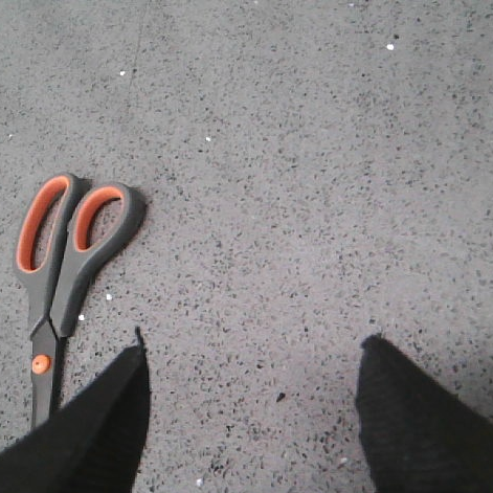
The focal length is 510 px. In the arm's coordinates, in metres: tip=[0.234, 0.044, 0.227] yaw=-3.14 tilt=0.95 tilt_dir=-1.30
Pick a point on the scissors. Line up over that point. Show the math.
Scissors: pixel (58, 283)
Where the gripper would land: (361, 451)
Offset right in the picture ≈ -0.156 m
Offset up in the picture ≈ 0.098 m
Picture right, in the arm's axes = (cos(yaw), sin(yaw)) = (cos(-3.14), sin(-3.14)) = (-1.000, -0.002)
Picture up, in the arm's axes = (-sin(yaw), cos(yaw)) = (0.002, -1.000)
Move = offset right × picture right + offset up × picture up = -0.156 × (-1.000, -0.002) + 0.098 × (0.002, -1.000) = (0.156, -0.098) m
Target = tip + move = (0.234, 0.044) + (0.156, -0.098) = (0.390, -0.054) m
Distance to move = √(0.156² + (-0.098)²) = 0.184 m
Already lined up (within 0.02 m)? 0.184 ≥ 0.02, so no
